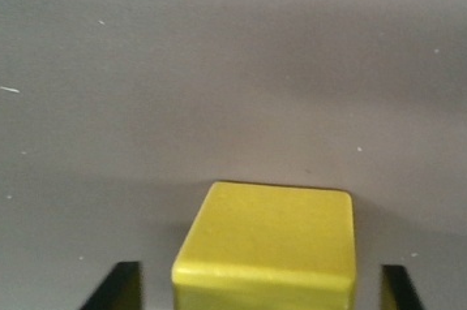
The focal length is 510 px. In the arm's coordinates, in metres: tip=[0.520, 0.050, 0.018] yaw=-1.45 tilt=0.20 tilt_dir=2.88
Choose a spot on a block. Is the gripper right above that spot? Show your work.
Block: at (265, 308)
Going straight down, the gripper lands at: (264, 285)
Offset right in the picture: about 0.003 m
Offset up in the picture: about 0.011 m (as if seen from straight overhead; perspective puts the point's pixel below the landing spot)
Picture right, in the arm's axes = (cos(yaw), sin(yaw)) = (cos(-1.45), sin(-1.45)) = (0.121, -0.993)
Picture up, in the arm's axes = (-sin(yaw), cos(yaw)) = (0.993, 0.121)
Move = offset right * picture right + offset up * picture up = 0.003 * (0.121, -0.993) + 0.011 * (0.993, 0.121) = (0.011, -0.002) m
New position = tip + move = (0.520, 0.050) + (0.011, -0.002) = (0.531, 0.048) m
Length of the move = sqrt(0.011^2 + (-0.002)^2) = 0.011 m
Lined up (within 0.02 m)? 0.011 < 0.02, so yes
